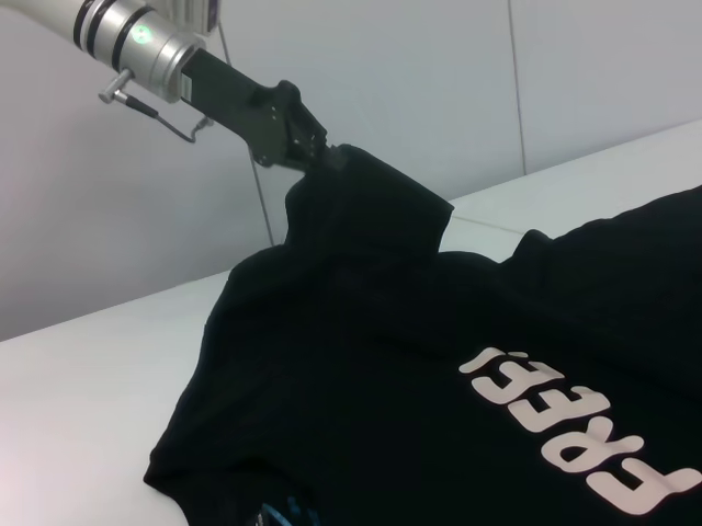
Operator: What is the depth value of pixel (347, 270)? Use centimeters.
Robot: 53.8
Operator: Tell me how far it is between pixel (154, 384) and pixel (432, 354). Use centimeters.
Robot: 22.6
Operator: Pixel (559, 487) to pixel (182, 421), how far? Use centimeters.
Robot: 24.7
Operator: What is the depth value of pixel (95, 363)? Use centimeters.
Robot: 58.8
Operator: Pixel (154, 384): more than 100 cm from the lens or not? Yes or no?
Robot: No.
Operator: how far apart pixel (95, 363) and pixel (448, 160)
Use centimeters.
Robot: 57.2
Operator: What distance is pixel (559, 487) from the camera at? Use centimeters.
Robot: 31.7
